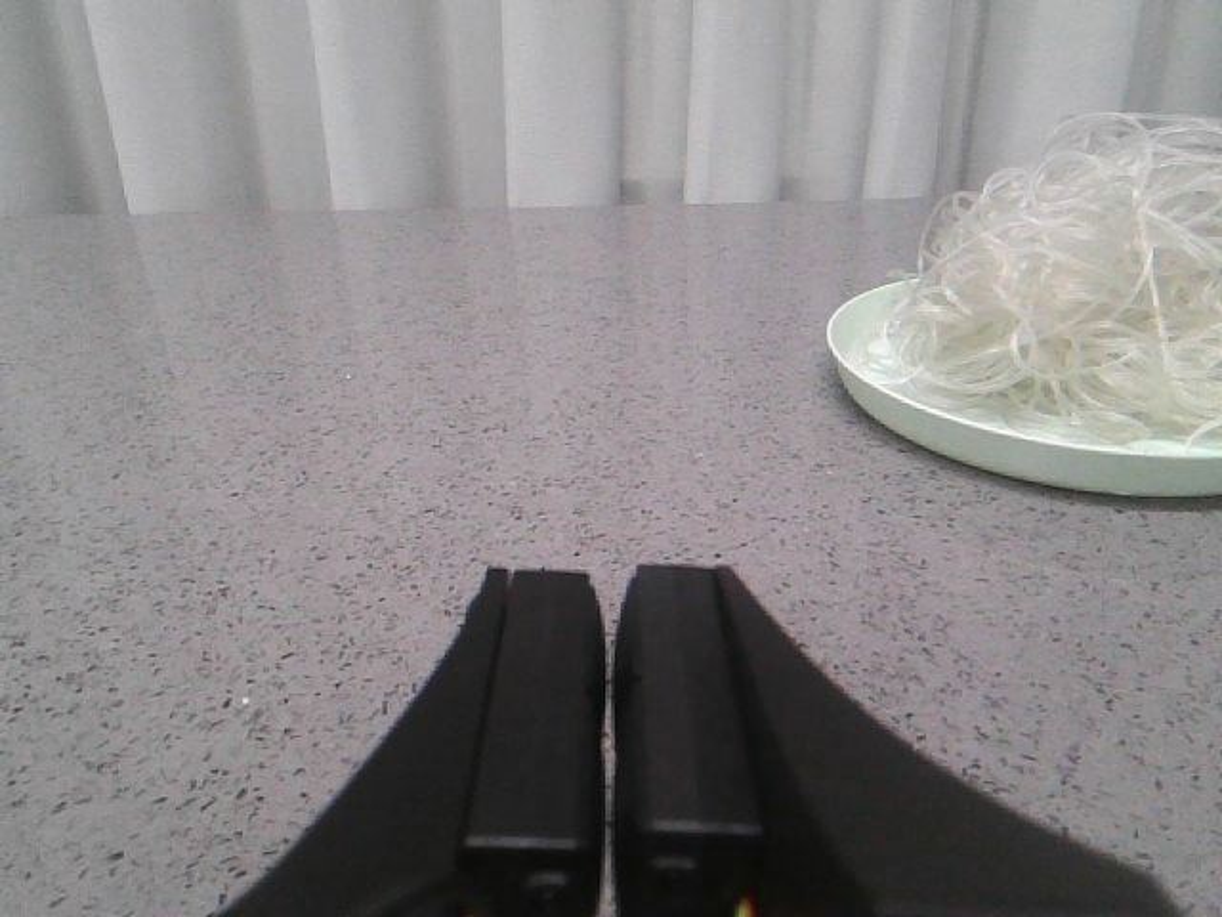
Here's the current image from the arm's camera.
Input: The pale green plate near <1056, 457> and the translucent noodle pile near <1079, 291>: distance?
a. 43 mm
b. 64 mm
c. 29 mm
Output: b
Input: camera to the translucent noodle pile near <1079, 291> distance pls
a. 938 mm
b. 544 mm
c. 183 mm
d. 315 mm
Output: d
